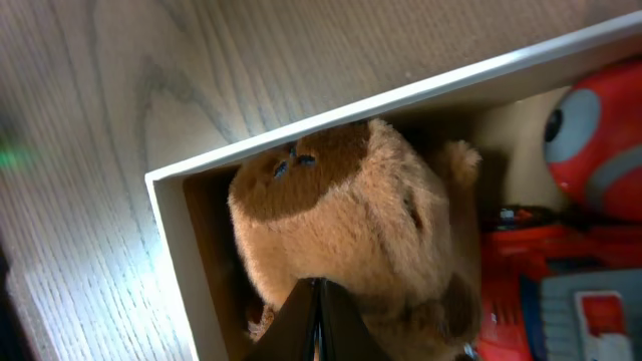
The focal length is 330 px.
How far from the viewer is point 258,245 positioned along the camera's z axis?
9.9 centimetres

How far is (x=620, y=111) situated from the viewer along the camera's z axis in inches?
3.96

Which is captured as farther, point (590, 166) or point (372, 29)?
point (372, 29)

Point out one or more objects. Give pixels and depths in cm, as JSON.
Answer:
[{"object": "red toy", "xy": [602, 131], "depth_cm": 10.4}, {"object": "brown plush toy", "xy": [341, 211], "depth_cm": 9.2}]

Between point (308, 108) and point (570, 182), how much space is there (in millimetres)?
123

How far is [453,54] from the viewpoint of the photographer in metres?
0.167

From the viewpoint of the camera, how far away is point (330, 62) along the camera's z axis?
178mm

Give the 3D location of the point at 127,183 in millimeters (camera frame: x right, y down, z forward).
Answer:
(-120, 2, 204)

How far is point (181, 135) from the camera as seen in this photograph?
196mm

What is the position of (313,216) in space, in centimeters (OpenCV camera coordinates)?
(-0.1, 1.1, 9.3)

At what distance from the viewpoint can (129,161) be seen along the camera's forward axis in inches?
7.99

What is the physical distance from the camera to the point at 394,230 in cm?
9.0

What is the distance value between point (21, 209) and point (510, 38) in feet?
1.040

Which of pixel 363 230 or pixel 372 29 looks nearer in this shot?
pixel 363 230

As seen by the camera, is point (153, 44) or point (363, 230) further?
point (153, 44)

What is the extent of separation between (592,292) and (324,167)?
0.087 metres

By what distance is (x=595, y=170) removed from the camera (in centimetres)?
10.8

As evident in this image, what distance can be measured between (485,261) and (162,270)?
180 mm
